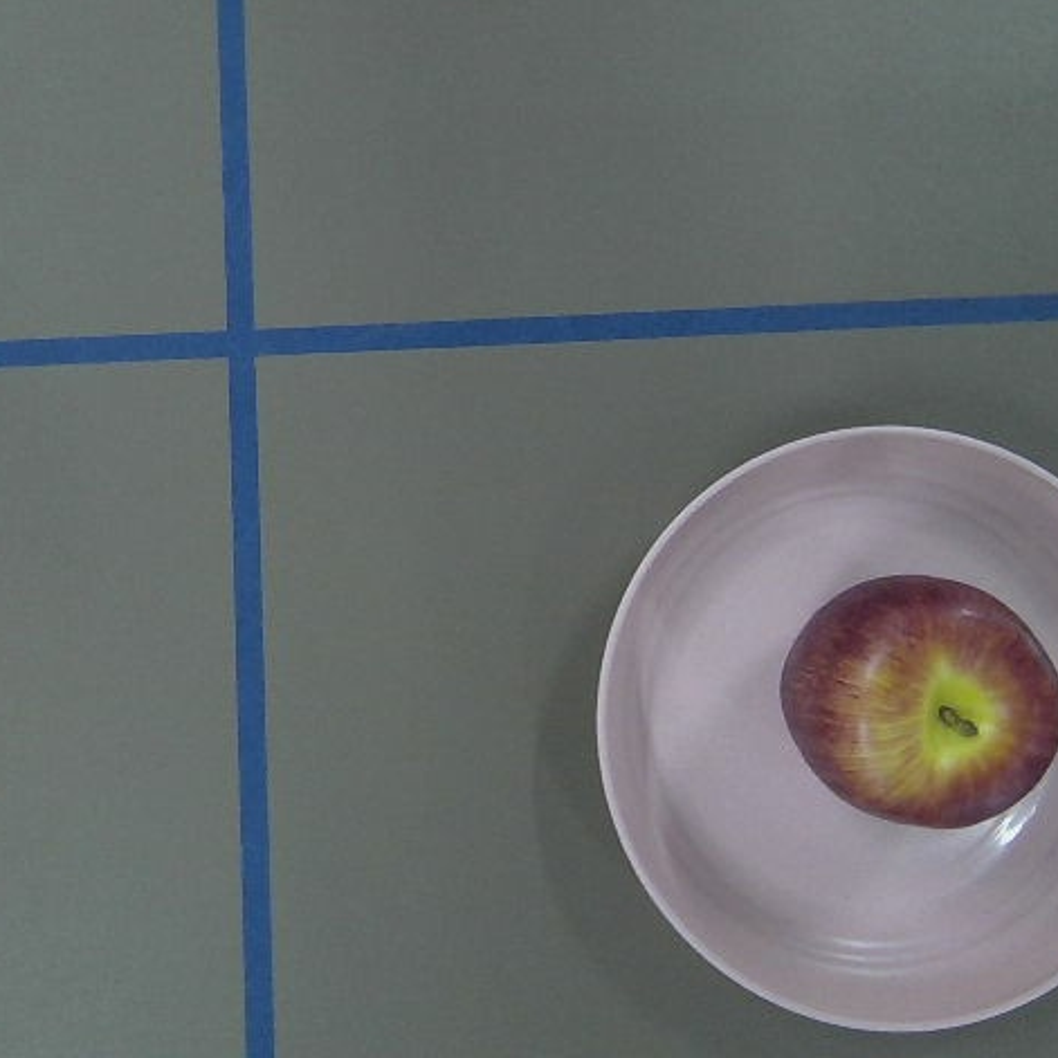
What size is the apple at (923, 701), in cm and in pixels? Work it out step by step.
Real span ≈ 7.5 cm
Opposite edges: (834, 791), (1012, 613)
Span in pixels = √((1012 - 834)² + (791 - 613)²) = 252 px
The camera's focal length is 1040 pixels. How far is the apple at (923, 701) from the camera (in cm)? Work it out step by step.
Distance = focal length × real span / span in pixels = 1040 × 7.5 / 252 = 31.0 cm
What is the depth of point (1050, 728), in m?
0.306
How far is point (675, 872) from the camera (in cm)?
36.1
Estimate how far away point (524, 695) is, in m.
0.378
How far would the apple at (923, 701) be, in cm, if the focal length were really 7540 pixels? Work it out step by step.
Distance = focal length × real span / span in pixels = 7540 × 7.5 / 252 = 224.4 cm
